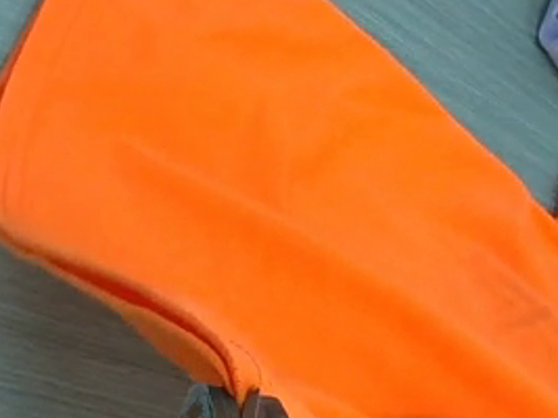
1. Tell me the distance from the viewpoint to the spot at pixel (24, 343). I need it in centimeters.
Approximately 35.0 centimeters.
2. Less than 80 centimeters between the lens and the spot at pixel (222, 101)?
yes
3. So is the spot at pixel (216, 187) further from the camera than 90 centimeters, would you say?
no
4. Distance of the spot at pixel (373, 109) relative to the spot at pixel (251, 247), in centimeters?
Around 12.8 centimeters, point to point.
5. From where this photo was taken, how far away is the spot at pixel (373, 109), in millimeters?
I'd say 485 millimeters.
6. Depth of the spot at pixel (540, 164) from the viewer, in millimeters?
586 millimeters, roughly.
